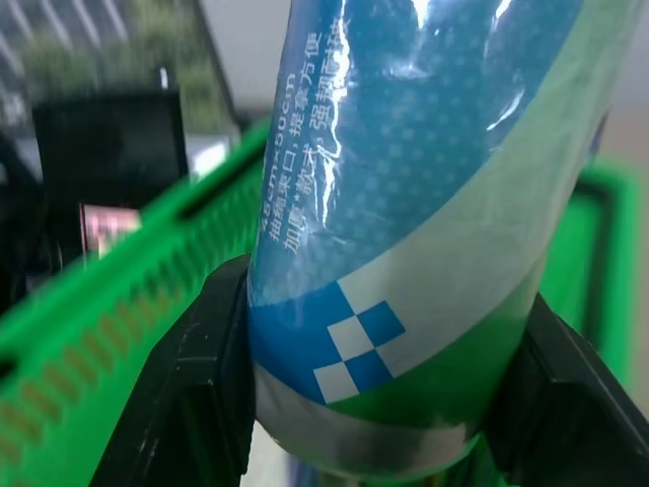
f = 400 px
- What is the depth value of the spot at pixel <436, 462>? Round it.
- About 7 centimeters from the camera.
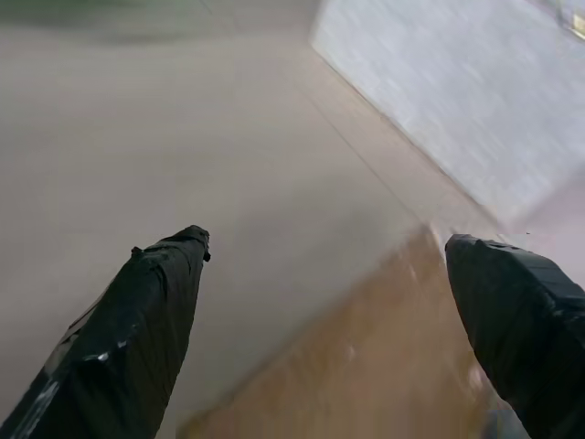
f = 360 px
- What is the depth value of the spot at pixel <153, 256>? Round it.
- About 8 centimeters from the camera.
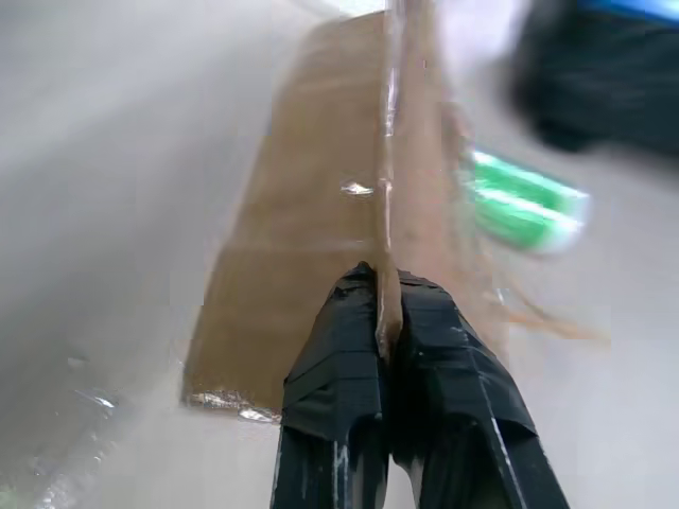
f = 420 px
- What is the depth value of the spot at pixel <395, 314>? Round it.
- About 7 centimeters from the camera.
